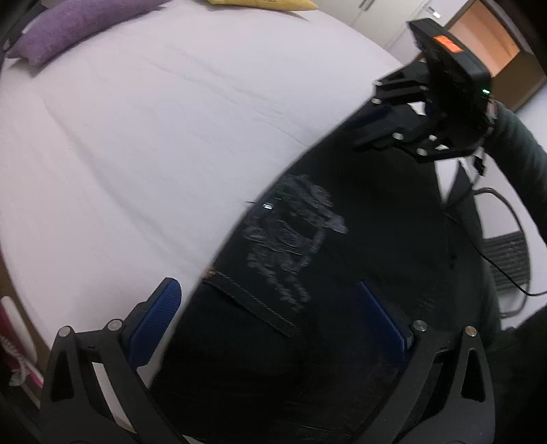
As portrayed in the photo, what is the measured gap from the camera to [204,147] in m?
0.184

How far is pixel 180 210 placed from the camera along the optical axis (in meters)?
0.157

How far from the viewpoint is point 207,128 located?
193 millimetres

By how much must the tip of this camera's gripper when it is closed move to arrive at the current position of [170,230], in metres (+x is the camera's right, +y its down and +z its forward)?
(-0.073, -0.028, 0.018)

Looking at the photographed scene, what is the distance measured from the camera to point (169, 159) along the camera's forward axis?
0.551 ft

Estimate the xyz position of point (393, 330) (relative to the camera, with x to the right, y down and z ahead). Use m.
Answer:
(0.048, 0.041, 0.062)

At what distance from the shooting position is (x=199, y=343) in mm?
119

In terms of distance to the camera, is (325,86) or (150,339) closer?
(150,339)

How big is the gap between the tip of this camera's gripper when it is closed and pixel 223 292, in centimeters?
3.2

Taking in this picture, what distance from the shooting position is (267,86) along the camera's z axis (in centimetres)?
25.2

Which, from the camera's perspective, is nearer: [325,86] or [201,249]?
[201,249]

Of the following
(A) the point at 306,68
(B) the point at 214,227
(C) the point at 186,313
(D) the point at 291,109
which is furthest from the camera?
(A) the point at 306,68

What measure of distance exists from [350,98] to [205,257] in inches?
14.50

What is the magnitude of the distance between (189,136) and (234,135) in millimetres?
45

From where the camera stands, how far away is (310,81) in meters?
0.297

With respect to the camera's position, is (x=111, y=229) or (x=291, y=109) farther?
(x=291, y=109)

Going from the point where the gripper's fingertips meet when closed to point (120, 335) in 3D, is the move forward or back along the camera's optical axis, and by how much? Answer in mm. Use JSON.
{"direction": "back", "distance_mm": 77}

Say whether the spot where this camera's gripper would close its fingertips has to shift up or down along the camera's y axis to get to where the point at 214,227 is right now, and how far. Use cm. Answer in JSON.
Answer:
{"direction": "up", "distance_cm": 2.9}

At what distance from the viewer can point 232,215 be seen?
0.170 m

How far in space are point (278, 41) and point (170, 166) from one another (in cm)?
40.8

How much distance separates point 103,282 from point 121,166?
99 millimetres

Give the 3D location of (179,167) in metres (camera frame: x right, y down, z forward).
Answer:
(-0.076, -0.046, 0.169)

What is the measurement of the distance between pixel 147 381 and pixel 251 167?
20.5 cm

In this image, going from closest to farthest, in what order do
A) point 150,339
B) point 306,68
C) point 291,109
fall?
point 150,339 → point 291,109 → point 306,68

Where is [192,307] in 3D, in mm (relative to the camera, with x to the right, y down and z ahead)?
(-50, 58, 128)

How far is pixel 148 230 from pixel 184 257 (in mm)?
35

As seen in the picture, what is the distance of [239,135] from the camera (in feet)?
0.664
